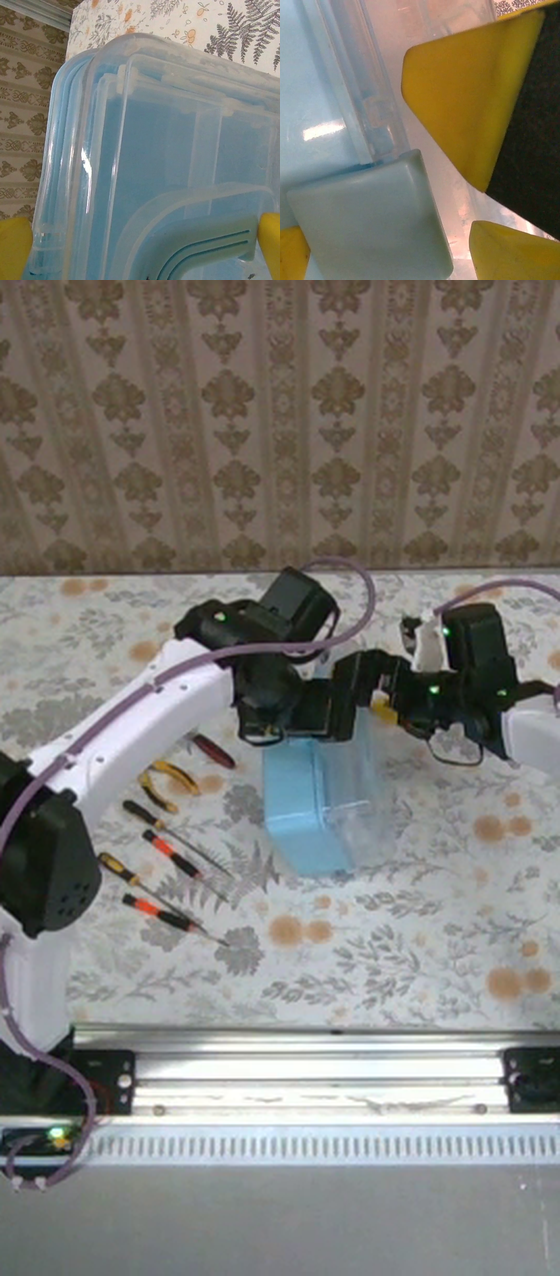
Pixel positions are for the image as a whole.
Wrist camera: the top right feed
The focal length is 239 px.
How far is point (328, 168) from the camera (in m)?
0.09
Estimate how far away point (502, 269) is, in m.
0.07
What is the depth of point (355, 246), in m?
0.08
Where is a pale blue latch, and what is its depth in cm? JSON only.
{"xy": [371, 226], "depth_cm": 7.8}
